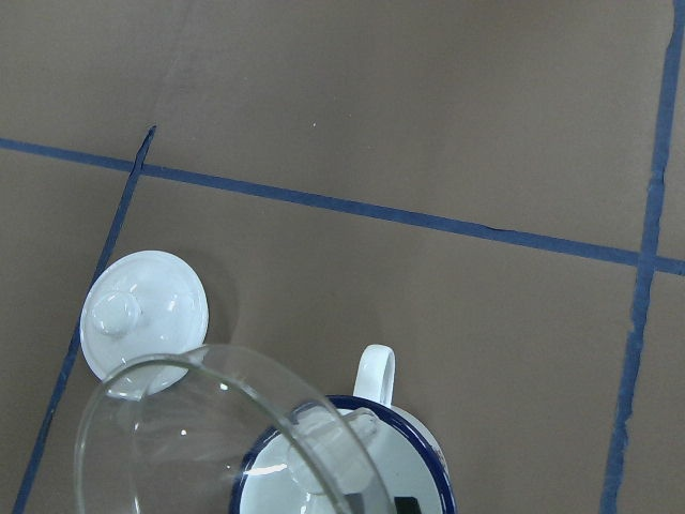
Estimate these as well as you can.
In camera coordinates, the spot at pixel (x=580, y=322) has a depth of 32 centimetres.
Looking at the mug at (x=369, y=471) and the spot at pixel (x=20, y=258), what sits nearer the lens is the mug at (x=369, y=471).
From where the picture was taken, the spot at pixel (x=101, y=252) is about 42 centimetres away.
